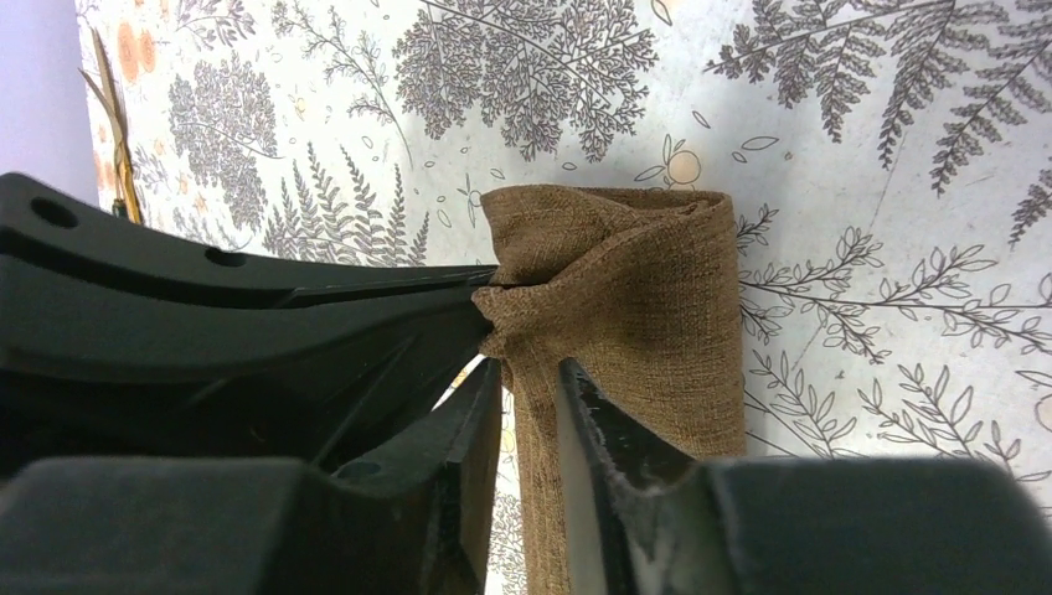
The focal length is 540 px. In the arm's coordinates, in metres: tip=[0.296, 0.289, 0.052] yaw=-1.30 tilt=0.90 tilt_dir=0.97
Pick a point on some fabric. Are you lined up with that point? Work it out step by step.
Fabric: at (623, 257)
Spot straight below the gripper: (537, 365)
Error right in the picture ~ 0.023 m
Error up in the picture ~ 0.032 m
Picture right, in the arm's axes = (cos(yaw), sin(yaw)) = (cos(-1.30), sin(-1.30)) = (0.267, -0.964)
Picture up, in the arm's axes = (-sin(yaw), cos(yaw)) = (0.964, 0.267)
Move = error right * picture right + error up * picture up = 0.023 * (0.267, -0.964) + 0.032 * (0.964, 0.267) = (0.037, -0.014) m
Goal = tip + move = (0.296, 0.289) + (0.037, -0.014) = (0.333, 0.275) m
Distance to move = sqrt(0.037**2 + (-0.014)**2) = 0.040 m
Lined up (within 0.02 m)? 0.040 >= 0.02, so no
